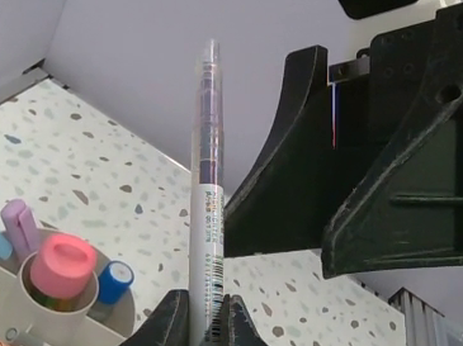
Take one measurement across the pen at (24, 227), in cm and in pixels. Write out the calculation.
True size ≈ 2.3 cm
Opposite edges: (7, 234), (35, 223)
Size in the image = √((35 − 7)² + (234 − 223)²) = 30 px
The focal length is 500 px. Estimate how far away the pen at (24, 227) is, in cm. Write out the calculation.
Distance from the camera = focal length × true size / size in the image = 500 × 2.3 / 30 = 38.3 cm
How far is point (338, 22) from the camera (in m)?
0.687
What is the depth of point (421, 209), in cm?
18.3
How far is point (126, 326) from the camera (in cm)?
43.4
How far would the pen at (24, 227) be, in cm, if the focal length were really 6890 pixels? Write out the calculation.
Distance from the camera = focal length × true size / size in the image = 6890 × 2.3 / 30 = 528.2 cm
